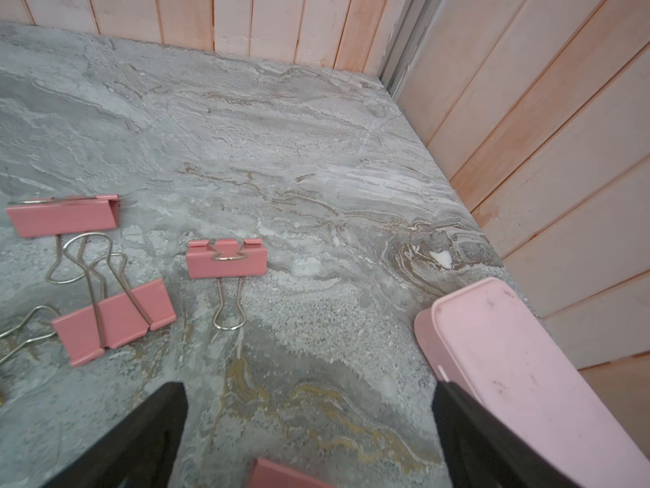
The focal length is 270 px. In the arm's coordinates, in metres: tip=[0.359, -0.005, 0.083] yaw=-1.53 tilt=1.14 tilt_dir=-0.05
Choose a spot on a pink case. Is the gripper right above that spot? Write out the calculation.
Pink case: at (529, 380)
Spot straight below the gripper: (285, 424)
Offset right in the picture ≈ 0.148 m
Offset up in the picture ≈ 0.024 m
Picture right, in the arm's axes = (cos(yaw), sin(yaw)) = (cos(-1.53), sin(-1.53)) = (0.041, -0.999)
Picture up, in the arm's axes = (-sin(yaw), cos(yaw)) = (0.999, 0.041)
Move = offset right × picture right + offset up × picture up = 0.148 × (0.041, -0.999) + 0.024 × (0.999, 0.041) = (0.030, -0.147) m
Target = tip + move = (0.359, -0.005) + (0.030, -0.147) = (0.389, -0.152) m
Distance to move = √(0.030² + (-0.147)²) = 0.150 m
Lined up (within 0.02 m)? 0.150 ≥ 0.02, so no
